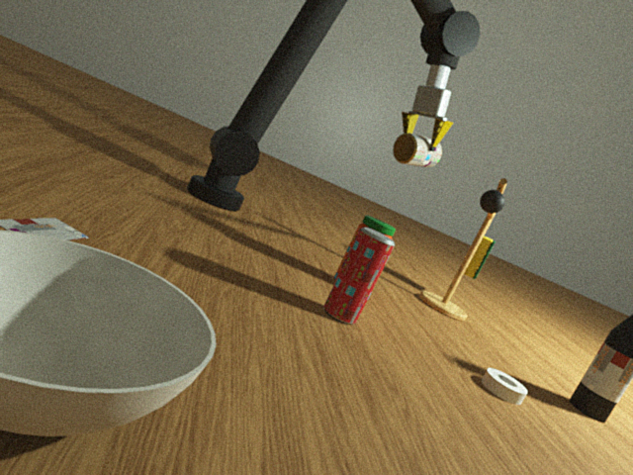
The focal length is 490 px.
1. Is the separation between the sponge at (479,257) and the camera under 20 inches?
No.
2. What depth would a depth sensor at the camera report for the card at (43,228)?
21.7 inches.
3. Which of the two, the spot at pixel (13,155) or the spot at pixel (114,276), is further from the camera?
The spot at pixel (13,155).
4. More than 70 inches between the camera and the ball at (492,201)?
No.
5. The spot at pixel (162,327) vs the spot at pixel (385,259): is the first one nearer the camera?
Yes.
